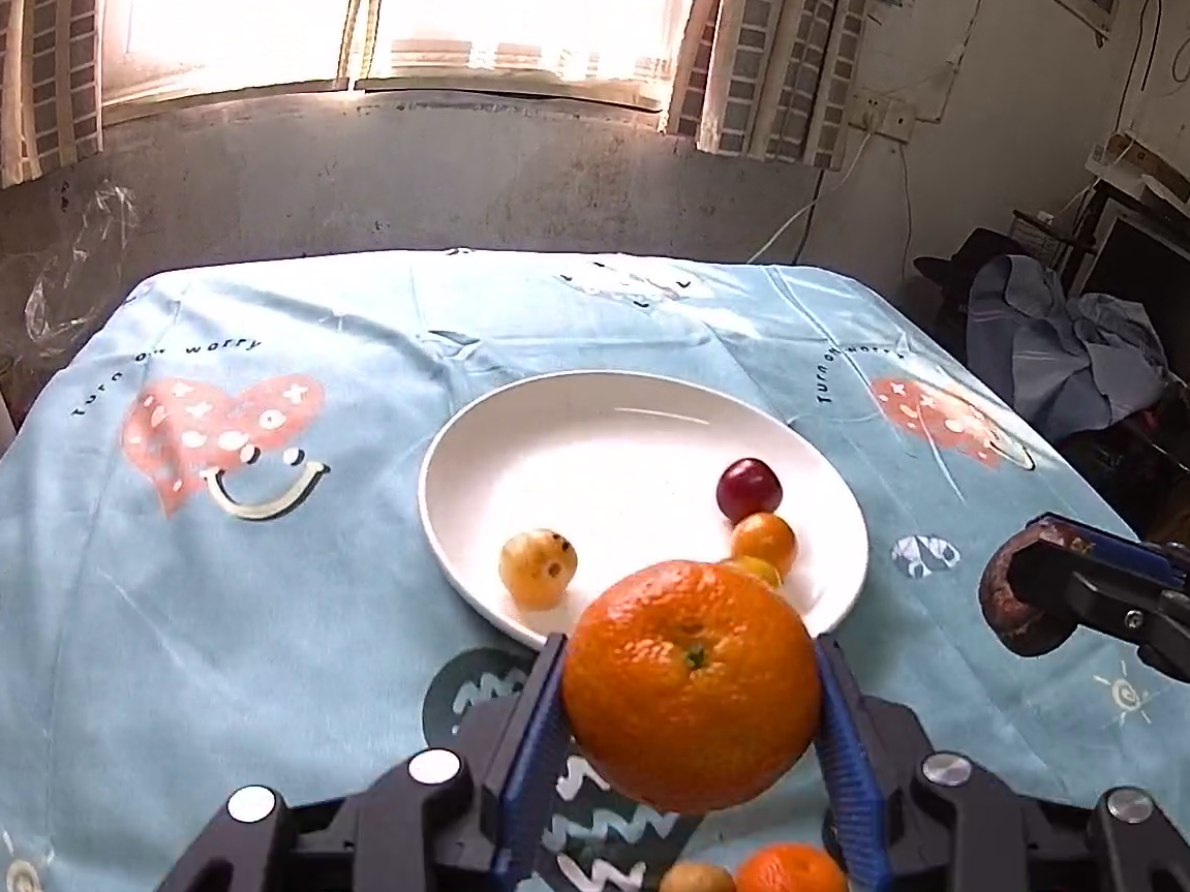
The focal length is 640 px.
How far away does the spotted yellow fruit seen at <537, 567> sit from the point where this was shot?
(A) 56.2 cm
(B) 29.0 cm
B

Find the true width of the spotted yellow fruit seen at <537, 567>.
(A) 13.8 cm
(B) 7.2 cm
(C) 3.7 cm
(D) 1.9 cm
C

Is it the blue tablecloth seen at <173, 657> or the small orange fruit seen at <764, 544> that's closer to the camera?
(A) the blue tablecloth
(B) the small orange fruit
A

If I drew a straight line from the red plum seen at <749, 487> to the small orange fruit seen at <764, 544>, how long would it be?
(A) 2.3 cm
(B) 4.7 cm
B

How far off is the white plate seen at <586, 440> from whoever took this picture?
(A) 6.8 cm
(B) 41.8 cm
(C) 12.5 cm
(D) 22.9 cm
B

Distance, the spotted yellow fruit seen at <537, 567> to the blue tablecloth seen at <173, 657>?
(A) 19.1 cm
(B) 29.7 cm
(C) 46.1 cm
A

